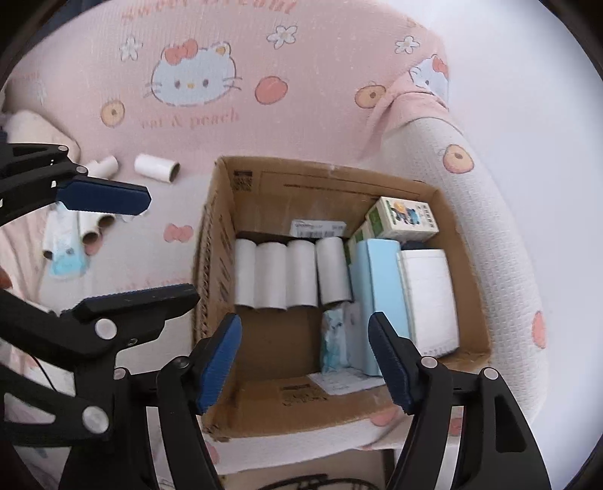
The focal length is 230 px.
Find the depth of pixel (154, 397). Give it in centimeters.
roughly 5.9 centimetres
